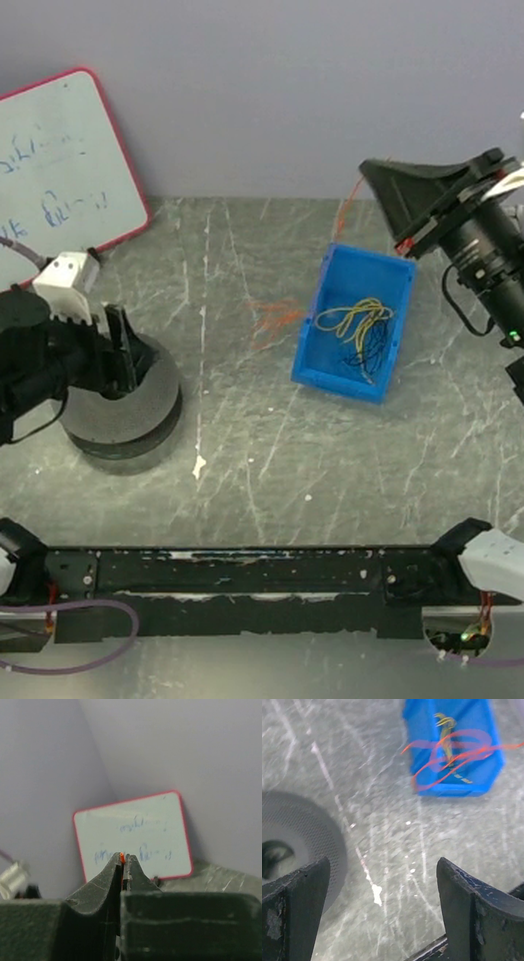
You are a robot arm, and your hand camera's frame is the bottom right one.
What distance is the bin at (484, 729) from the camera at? About 48.7 cm
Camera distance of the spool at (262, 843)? About 31.7 cm
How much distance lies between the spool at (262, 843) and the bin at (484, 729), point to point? About 46.4 cm
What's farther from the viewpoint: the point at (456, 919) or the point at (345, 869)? The point at (345, 869)
